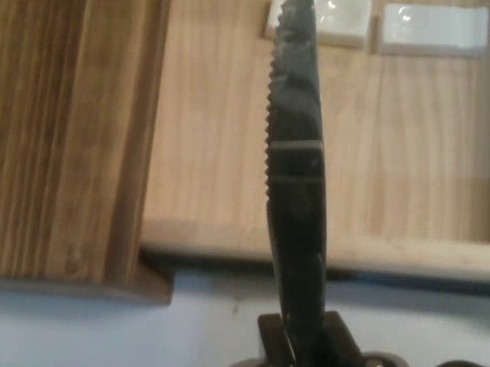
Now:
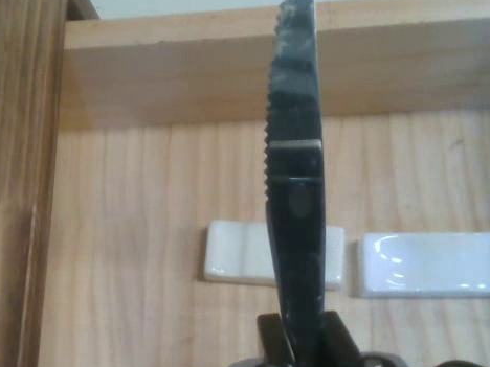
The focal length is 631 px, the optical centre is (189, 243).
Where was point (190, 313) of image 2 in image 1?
[250, 56]
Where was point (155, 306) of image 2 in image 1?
[224, 51]
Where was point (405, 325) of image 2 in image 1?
[406, 70]
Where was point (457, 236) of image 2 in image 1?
[450, 8]
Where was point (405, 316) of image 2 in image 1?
[406, 64]
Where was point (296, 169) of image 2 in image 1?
moved
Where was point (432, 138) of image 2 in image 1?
out of view
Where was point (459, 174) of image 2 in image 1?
out of view
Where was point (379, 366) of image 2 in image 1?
on the gripper
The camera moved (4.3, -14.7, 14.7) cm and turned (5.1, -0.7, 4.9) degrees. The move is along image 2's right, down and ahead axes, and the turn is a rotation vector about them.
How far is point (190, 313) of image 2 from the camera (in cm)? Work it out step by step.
In image 1: (250, 56)
Lens distortion: small
Corrected for the turn = (250, 56) rotated by (-5.1, 0.7, -4.9) degrees = (243, 111)
Parallax in y = 111 - 313 = -202 px
Pixels from centre = 111 - 243 = -132 px
Depth = (focal length · move down - pixels from centre · move ahead) / parallax = (631 · (-14.7) - (-132) · 14.7) / (-202) = (-9275.7 - (-1940.4)) / (-202) = -7335.3 / (-202) = 36.3 cm
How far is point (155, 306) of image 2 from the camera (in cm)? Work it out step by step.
In image 1: (224, 51)
Lens distortion: small
Corrected for the turn = (224, 51) rotated by (-5.1, 0.7, -4.9) degrees = (217, 108)
Parallax in y = 108 - 306 = -198 px
Pixels from centre = 108 - 243 = -135 px
Depth = (focal length · move down - pixels from centre · move ahead) / parallax = (631 · (-14.7) - (-135) · 14.7) / (-198) = (-9275.7 - (-1984.5)) / (-198) = -7291.2 / (-198) = 36.8 cm
